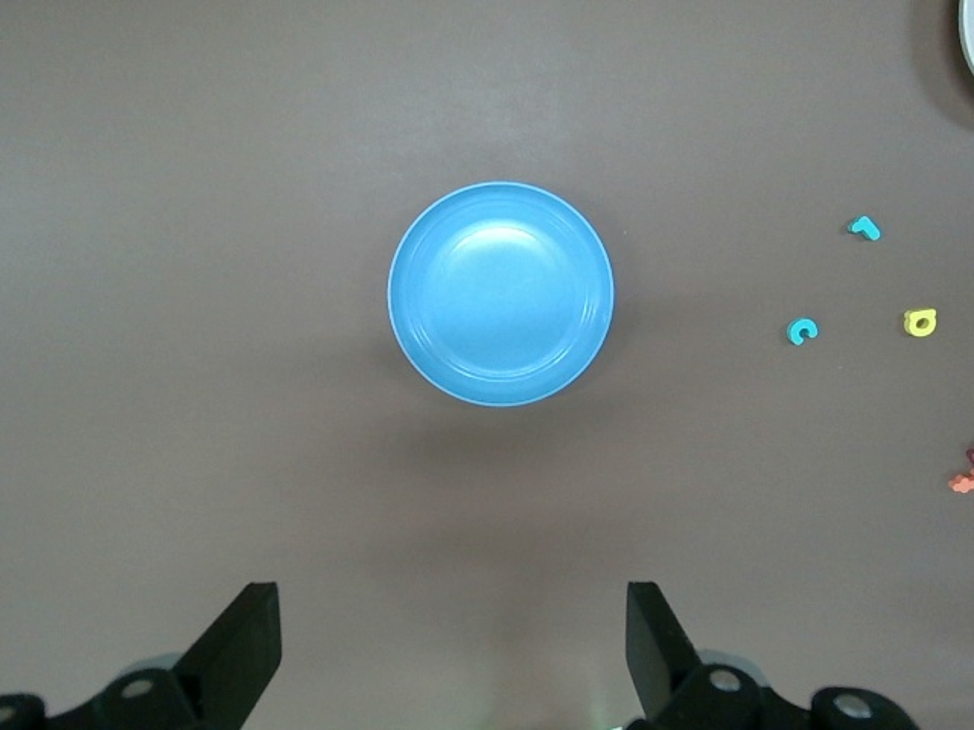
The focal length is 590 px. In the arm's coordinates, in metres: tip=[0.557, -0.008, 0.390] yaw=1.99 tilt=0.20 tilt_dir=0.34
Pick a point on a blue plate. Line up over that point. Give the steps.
Blue plate: at (501, 294)
Spot straight below the gripper: (486, 318)
Offset right in the image ≈ 0.014 m
Offset up in the image ≈ 0.022 m
Image right, in the arm's axes = (cos(yaw), sin(yaw)) = (cos(1.99), sin(1.99)) = (-0.407, 0.913)
Image up, in the arm's axes = (-sin(yaw), cos(yaw)) = (-0.913, -0.407)
Move = offset right × image right + offset up × image up = 0.014 × (-0.407, 0.913) + 0.022 × (-0.913, -0.407) = (-0.026, 0.004) m
Goal = tip + move = (0.557, -0.008) + (-0.026, 0.004) = (0.531, -0.004) m
Length of the move = √((-0.026)² + 0.004²) = 0.026 m
Lined up before the move (within 0.02 m)? 0.026 ≥ 0.02, so no
